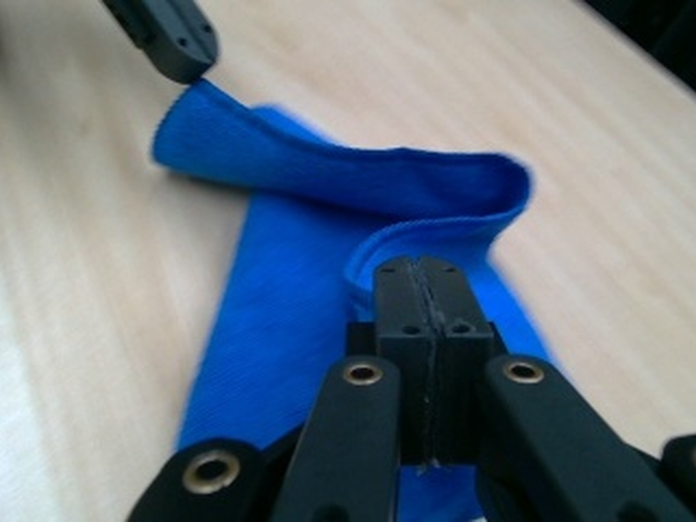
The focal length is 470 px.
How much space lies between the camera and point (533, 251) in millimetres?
243

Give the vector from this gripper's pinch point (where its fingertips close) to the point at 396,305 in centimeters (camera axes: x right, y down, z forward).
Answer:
(-0.6, 0.2, -2.3)

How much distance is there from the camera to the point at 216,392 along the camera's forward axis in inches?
6.35

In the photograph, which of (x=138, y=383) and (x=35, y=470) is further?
(x=138, y=383)

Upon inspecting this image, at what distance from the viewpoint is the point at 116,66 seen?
10.04 inches

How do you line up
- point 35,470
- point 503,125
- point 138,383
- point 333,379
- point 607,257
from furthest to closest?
point 503,125, point 607,257, point 138,383, point 35,470, point 333,379

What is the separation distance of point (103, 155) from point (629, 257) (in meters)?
0.275

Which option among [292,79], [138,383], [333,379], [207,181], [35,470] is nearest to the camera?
[333,379]

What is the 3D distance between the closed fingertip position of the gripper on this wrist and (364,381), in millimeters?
47

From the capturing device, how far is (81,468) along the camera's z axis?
0.145 metres

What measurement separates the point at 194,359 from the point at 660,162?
1.108ft

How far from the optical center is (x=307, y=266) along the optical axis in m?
0.195

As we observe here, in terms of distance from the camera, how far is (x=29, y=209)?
193mm

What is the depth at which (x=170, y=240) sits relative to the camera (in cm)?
19.9

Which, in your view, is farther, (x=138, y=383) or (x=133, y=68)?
(x=133, y=68)

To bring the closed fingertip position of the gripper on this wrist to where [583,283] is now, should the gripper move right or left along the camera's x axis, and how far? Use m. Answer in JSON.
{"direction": "right", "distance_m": 0.107}

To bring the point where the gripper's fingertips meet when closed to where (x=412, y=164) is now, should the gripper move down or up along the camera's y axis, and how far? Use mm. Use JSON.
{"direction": "up", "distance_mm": 45}

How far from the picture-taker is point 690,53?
172.6cm

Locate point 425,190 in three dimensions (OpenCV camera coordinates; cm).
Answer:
(3.2, -2.9, 19.4)

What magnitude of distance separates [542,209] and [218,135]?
180 mm

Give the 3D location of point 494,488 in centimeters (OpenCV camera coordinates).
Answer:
(2.2, 3.5, 7.1)

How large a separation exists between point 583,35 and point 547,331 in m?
0.345

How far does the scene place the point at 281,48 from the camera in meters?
0.299

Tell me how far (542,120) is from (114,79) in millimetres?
265

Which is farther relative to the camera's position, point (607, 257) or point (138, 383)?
point (607, 257)

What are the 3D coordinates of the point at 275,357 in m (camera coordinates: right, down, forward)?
(-0.026, 0.035, 0.171)

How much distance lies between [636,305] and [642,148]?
155 millimetres
